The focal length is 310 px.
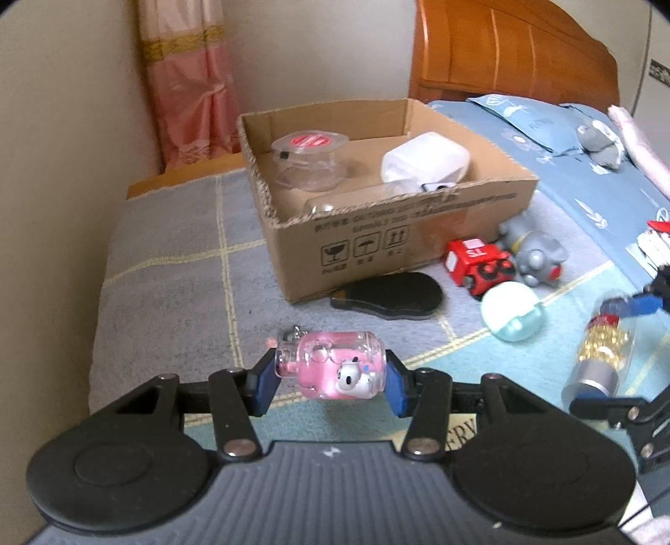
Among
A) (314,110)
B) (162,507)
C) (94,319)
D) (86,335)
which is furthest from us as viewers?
(314,110)

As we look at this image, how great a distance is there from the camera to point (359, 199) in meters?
0.298

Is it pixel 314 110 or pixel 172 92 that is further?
pixel 172 92

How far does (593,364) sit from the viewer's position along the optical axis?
131 millimetres

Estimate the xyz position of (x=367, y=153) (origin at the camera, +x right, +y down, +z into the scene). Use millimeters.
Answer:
(47, -167, 382)

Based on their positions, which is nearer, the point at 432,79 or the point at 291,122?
the point at 291,122

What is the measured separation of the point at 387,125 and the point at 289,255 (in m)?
0.319

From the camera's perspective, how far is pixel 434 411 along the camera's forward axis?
74mm

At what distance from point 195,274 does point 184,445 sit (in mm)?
219

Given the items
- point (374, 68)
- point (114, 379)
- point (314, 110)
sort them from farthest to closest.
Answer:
point (374, 68) → point (314, 110) → point (114, 379)

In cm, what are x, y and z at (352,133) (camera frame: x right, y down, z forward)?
(3.0, -20.7, 40.3)

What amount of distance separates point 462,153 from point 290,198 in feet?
0.613

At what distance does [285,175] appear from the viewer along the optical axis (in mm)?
308

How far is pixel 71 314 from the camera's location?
0.250 m

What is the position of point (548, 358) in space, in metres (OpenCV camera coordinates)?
(0.175, 0.062, 0.201)

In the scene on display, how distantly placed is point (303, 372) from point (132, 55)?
0.817m

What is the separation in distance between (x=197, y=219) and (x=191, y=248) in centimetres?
4.6

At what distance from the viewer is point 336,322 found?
227 millimetres

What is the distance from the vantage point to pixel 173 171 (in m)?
0.381

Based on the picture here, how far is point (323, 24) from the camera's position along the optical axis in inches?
32.89

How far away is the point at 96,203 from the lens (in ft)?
1.150

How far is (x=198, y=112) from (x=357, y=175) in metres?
0.609

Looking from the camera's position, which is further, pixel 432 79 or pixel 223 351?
pixel 432 79
